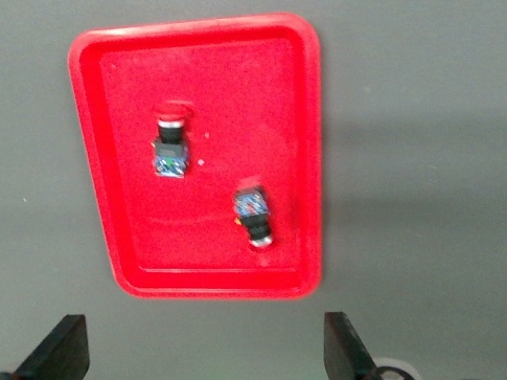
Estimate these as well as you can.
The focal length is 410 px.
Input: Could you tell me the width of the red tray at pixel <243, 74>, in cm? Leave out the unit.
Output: 26.7
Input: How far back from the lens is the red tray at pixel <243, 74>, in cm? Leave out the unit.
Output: 44.4
